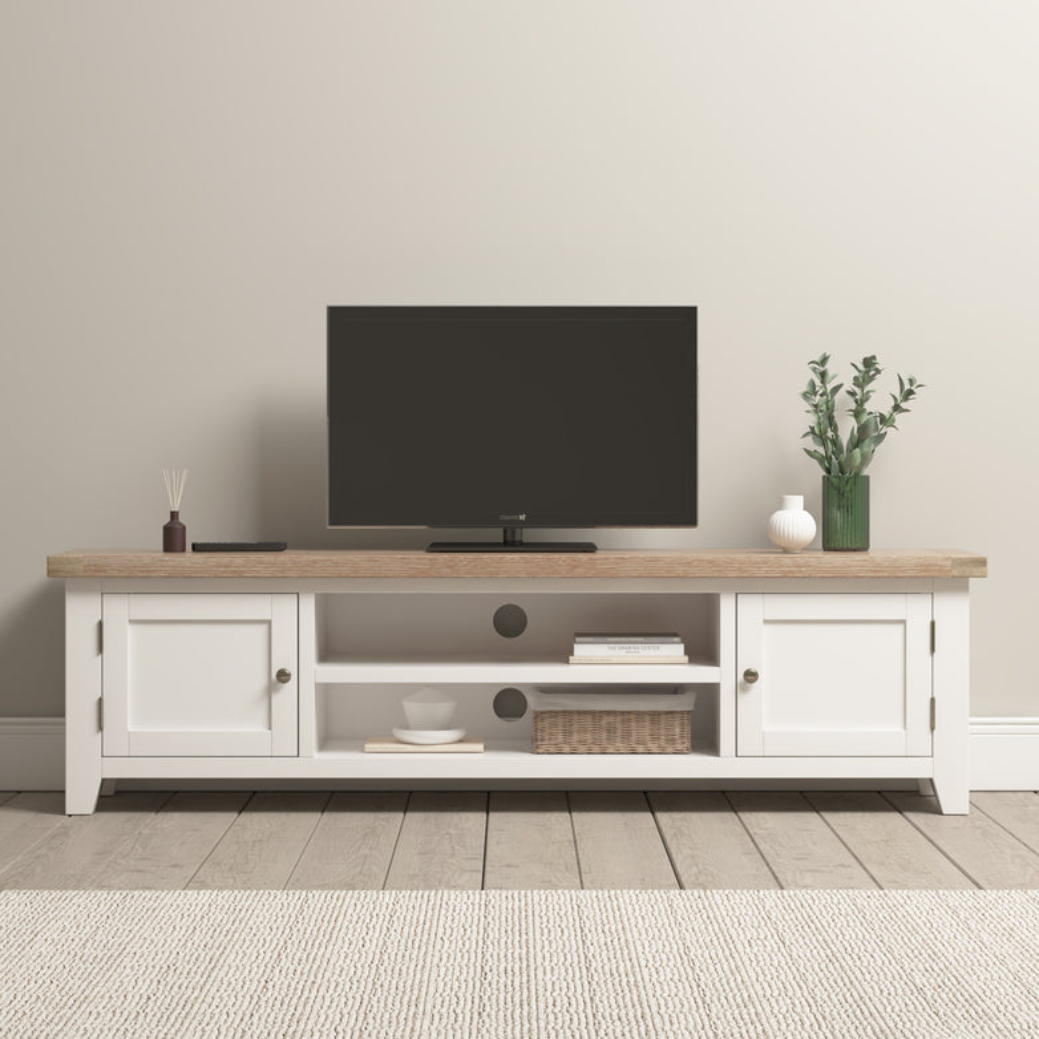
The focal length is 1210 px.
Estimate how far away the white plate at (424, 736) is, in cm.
292.6
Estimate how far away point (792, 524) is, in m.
2.986
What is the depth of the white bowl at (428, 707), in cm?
297.9
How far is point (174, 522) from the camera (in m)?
2.994
